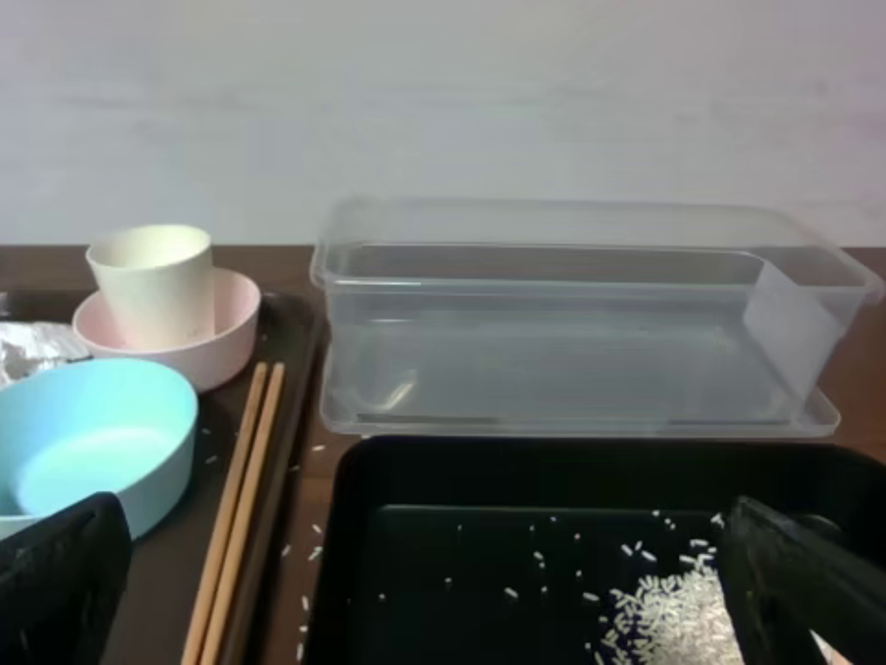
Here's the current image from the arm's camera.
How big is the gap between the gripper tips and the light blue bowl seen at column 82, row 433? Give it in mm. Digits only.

315

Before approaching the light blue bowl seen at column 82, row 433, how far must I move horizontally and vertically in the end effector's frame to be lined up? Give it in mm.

left 194 / down 126

